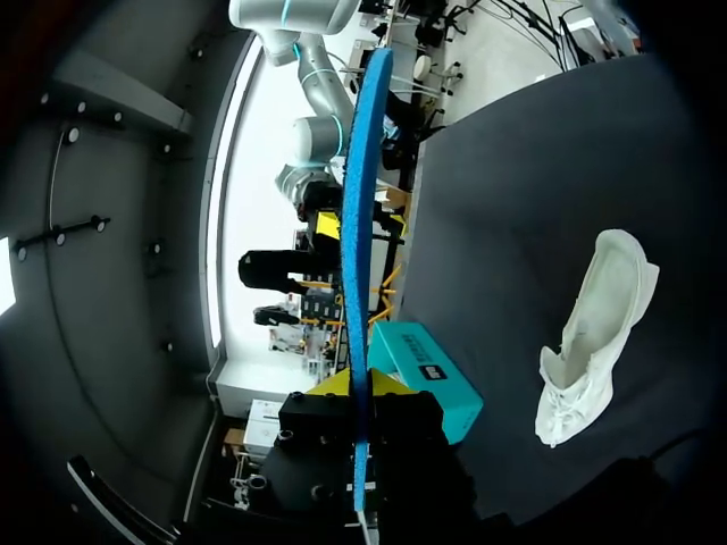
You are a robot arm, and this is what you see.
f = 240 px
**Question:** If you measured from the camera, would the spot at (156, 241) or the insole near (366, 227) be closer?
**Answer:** insole near (366, 227)

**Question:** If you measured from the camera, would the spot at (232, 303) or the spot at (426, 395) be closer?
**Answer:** spot at (426, 395)

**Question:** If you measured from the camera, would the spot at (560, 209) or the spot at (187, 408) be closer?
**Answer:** spot at (560, 209)

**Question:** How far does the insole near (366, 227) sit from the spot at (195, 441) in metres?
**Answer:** 4.10

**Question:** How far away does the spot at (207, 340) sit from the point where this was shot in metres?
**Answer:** 2.85

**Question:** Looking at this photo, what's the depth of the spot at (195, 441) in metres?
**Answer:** 2.29

